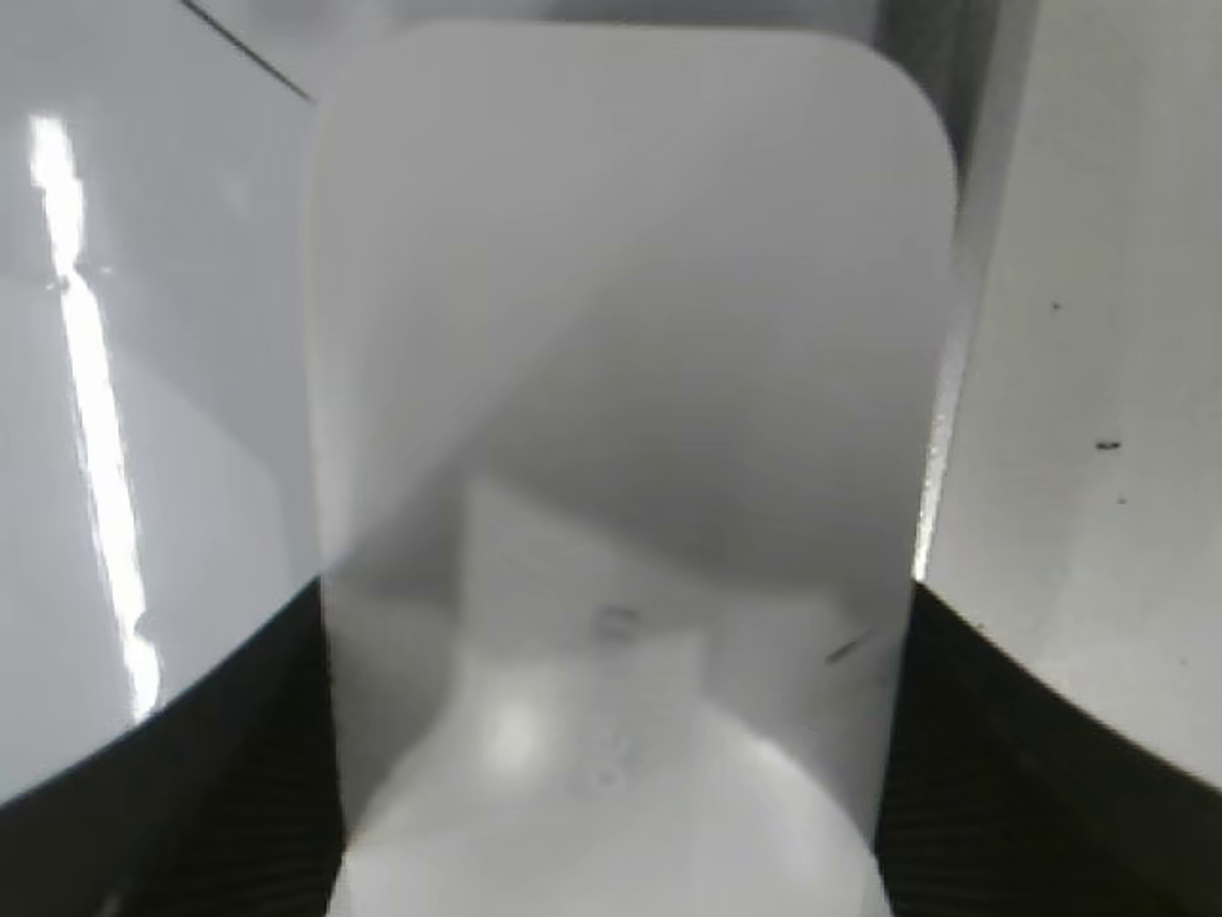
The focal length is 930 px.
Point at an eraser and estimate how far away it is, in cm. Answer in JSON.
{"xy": [631, 440], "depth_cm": 9.1}
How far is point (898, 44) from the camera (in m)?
0.117
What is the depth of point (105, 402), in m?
0.144
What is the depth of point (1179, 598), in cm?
14.9
